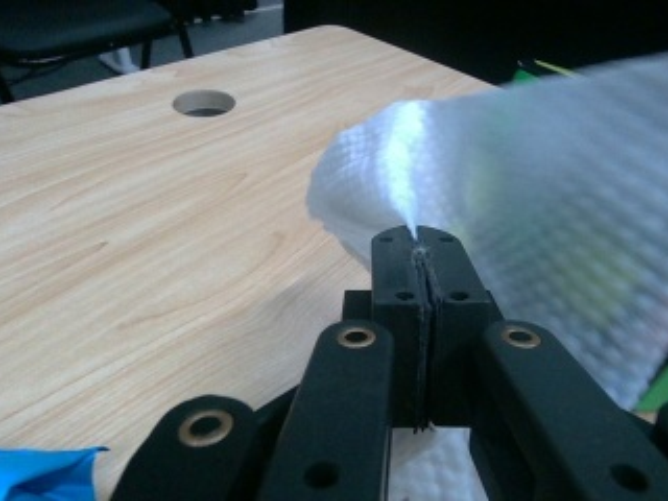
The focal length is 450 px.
Question: Depth of the blue wipes pack located at 1,470 from the viewer in mm?
Answer: 115

Question: Depth of the spot at pixel 272,155 from the viewer in mm?
Answer: 333

Question: Depth of the spot at pixel 51,182 from the viewer in mm?
Answer: 295

Question: Depth of the spot at pixel 234,261 from the viewer in mm?
Answer: 253

Question: Depth of the spot at pixel 259,230 from the viewer in mm?
Answer: 272

Question: Depth of the spot at pixel 328,437 from the viewer in mm?
Answer: 53

